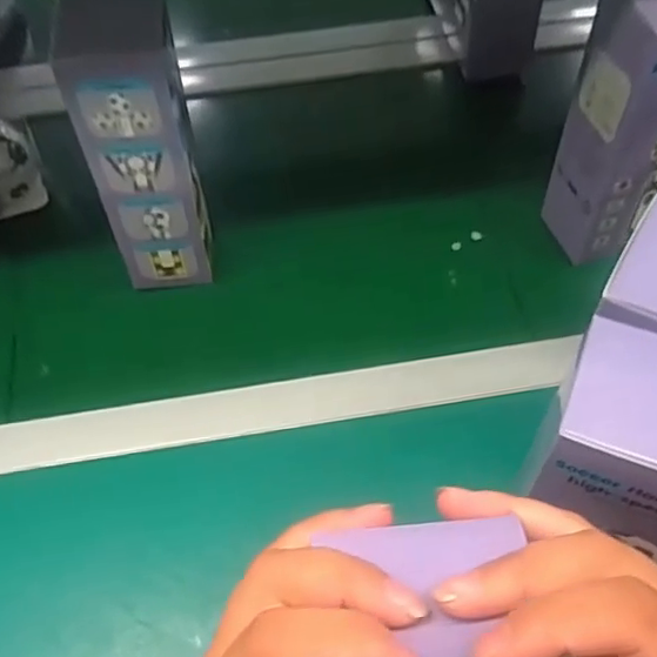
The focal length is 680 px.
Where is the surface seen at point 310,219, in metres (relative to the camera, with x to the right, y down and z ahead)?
(-0.015, -0.096, 0.673)

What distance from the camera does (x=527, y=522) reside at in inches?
9.59

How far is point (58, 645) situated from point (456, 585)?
1.017ft

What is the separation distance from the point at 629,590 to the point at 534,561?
1.36 inches

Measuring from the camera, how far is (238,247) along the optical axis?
691 millimetres

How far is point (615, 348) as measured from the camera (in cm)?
28.5

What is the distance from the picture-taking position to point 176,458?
48.1 cm

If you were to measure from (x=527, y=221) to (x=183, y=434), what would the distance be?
0.337 meters

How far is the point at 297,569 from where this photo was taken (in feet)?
0.713

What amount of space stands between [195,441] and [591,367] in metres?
0.302

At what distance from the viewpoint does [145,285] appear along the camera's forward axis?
57.2 centimetres

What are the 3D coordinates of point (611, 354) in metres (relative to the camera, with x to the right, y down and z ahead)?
(0.119, 0.013, 0.283)

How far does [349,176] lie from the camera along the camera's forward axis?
67.3 centimetres

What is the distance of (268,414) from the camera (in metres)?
0.499

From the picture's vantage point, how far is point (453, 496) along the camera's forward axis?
0.822 feet

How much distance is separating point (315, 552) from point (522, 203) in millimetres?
460

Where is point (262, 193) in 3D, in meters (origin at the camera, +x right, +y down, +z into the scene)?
(-0.060, -0.121, 0.681)
